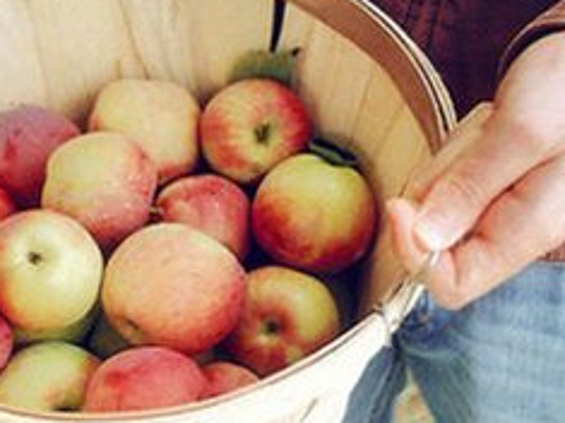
Operator: Depth reading at the apple near (171, 289)?
Robot: Close to 110.5 centimeters.
Operator: For this image, determine the depth of the green apple near (42, 270).
Robot: Depth: 112.0 centimeters.
Operator: Calculate the distance from the pile of apple near (131, 251) to the green apple near (42, 270).
Robot: approx 6.0 centimeters
